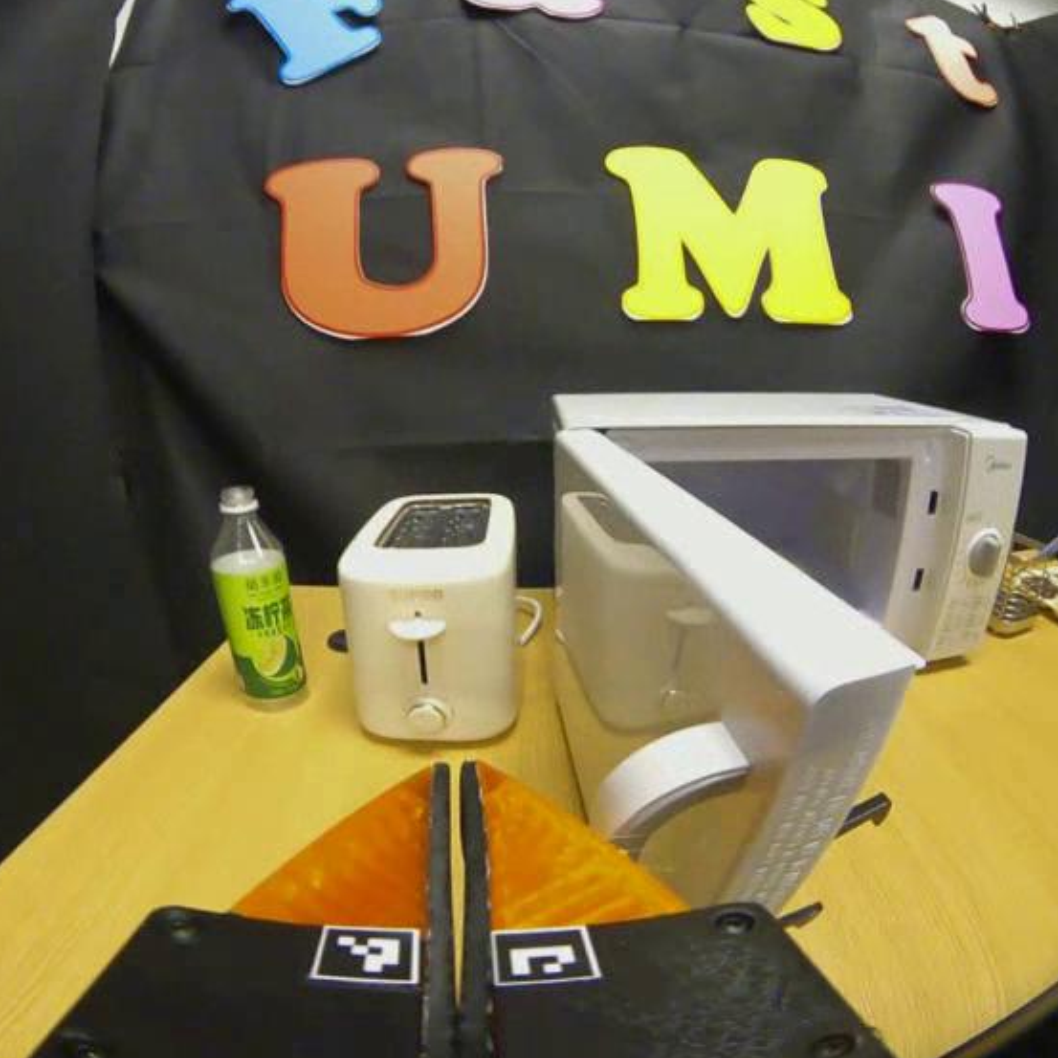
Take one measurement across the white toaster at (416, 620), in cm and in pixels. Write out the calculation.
Physical size: about 11.3 cm
Edges: (344, 623), (514, 617)
Size in pixels = sqrt((514 - 344)^2 + (623 - 617)^2) = 170 px
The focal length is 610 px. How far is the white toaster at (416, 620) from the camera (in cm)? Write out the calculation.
Distance = focal length * physical size / size in pixels = 610 * 11.3 / 170 = 40.5 cm
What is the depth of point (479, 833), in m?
0.106
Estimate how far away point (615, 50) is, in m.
0.629
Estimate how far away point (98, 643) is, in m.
0.686
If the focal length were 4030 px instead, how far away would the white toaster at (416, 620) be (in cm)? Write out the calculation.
Distance = focal length * physical size / size in pixels = 4030 * 11.3 / 170 = 267.9 cm
